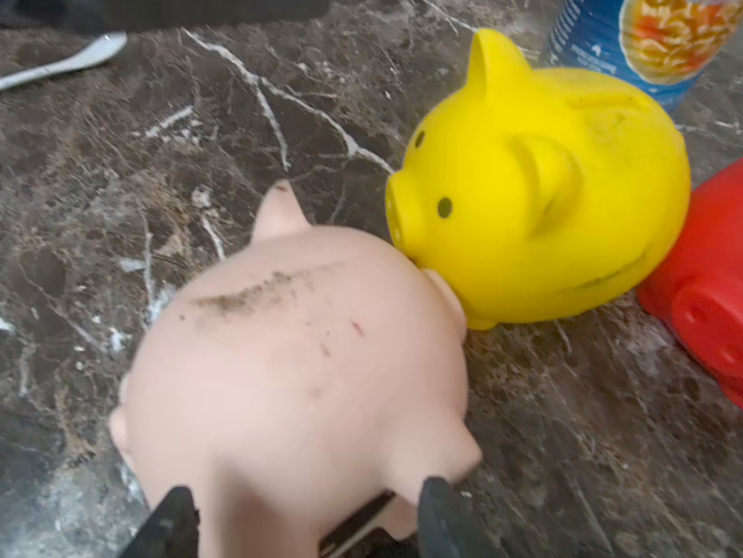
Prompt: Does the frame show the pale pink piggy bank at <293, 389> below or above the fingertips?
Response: above

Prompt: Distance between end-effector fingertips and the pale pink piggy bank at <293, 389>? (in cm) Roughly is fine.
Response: 3 cm

